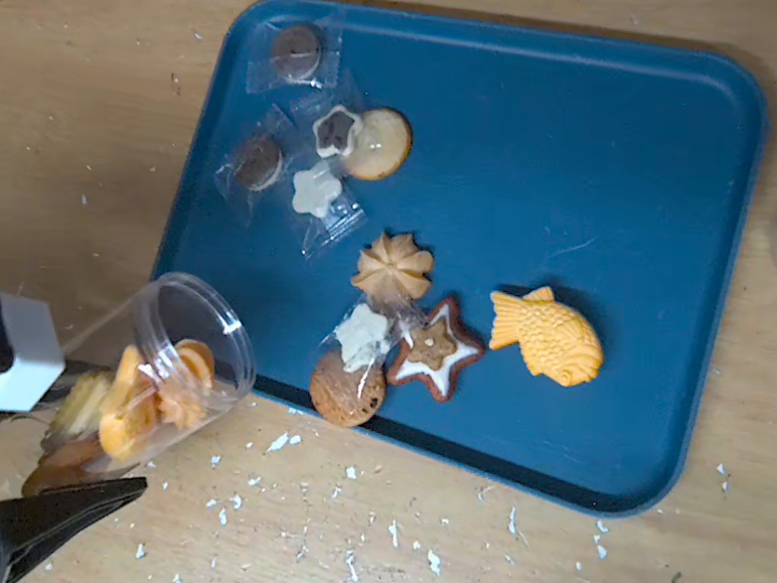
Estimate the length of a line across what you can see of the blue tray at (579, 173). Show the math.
Real size ≈ 30.8 cm
Edges: (187, 165), (722, 301)
Size in the image = √((722 − 187)² + (301 − 165)²) = 552 px
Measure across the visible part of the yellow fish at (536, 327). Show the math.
Real size ≈ 6.0 cm
Edges: (492, 302), (601, 366)
Size in the image = √((601 − 492)² + (366 − 302)²) = 126 px
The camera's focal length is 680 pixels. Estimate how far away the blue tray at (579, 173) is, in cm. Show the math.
Depth = focal length × real size / size in the image = 680 × 30.8 / 552 = 37.9 cm
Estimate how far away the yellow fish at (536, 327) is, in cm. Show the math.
Depth = focal length × real size / size in the image = 680 × 6.0 / 126 = 32.4 cm
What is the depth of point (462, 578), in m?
0.34
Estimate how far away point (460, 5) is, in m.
0.39
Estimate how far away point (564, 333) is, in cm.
32.8
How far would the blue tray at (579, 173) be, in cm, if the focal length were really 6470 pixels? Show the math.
Depth = focal length × real size / size in the image = 6470 × 30.8 / 552 = 361.0 cm
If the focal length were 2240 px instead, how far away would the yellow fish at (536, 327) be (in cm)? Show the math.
Depth = focal length × real size / size in the image = 2240 × 6.0 / 126 = 106.7 cm
